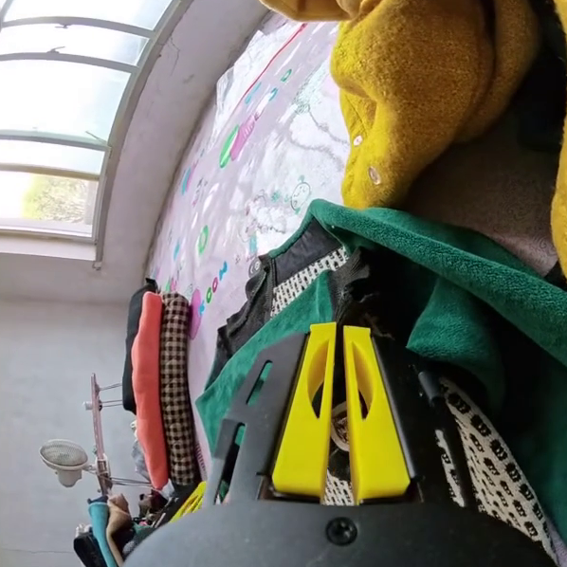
Which object, the spot at pixel (459, 352) or the spot at pixel (539, 323), has more distance to the camera?
A. the spot at pixel (539, 323)
B. the spot at pixel (459, 352)
B. the spot at pixel (459, 352)
distance from camera to the spot at pixel (223, 354)?
A. 53.2 cm
B. 170.3 cm
C. 304.7 cm
D. 95.2 cm
A. 53.2 cm
distance from camera to the spot at pixel (437, 118)?
A. 12.7 cm
B. 6.4 cm
C. 3.2 cm
A. 12.7 cm
How far is the spot at pixel (109, 310) from me, looking through this camera?
A. 235.1 cm
B. 433.0 cm
A. 235.1 cm
Estimate the depth separation of the spot at pixel (262, 302) relative to the spot at pixel (458, 305).
A. 29.6 cm
B. 92.1 cm
C. 16.8 cm
D. 52.2 cm
A. 29.6 cm
